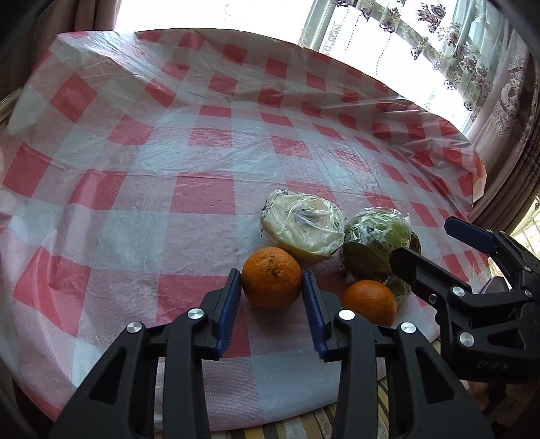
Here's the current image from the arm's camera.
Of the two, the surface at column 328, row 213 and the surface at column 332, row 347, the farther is the surface at column 328, row 213.
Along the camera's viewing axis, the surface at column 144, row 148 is 20.5 centimetres out.
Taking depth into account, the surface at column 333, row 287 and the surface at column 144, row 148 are 25.2 centimetres apart.
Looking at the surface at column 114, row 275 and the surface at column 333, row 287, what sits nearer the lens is the surface at column 114, row 275.
